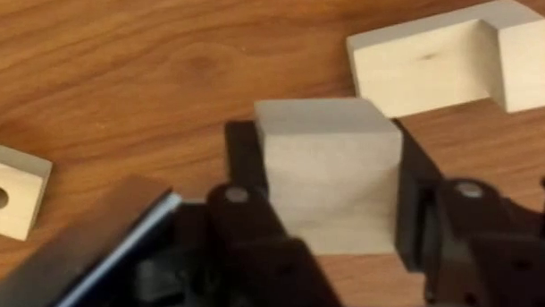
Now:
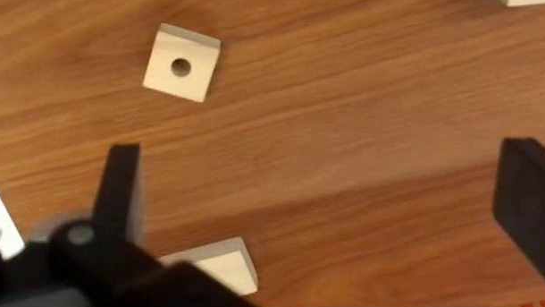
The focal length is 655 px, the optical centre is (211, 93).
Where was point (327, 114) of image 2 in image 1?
hidden
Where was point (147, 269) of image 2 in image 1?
on the gripper
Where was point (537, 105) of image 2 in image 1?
hidden
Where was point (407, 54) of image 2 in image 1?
hidden
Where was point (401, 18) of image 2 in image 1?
hidden
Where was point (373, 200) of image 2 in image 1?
out of view
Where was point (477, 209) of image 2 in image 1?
out of view
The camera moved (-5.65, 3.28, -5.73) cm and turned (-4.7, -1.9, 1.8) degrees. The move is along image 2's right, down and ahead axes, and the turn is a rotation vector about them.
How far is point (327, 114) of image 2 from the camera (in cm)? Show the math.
In image 1: hidden, so can't triangulate
Estimated depth ≈ 32.8 cm
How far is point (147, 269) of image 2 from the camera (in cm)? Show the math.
In image 1: it moves with the camera, so can't triangulate
Estimated depth ≈ 9.9 cm
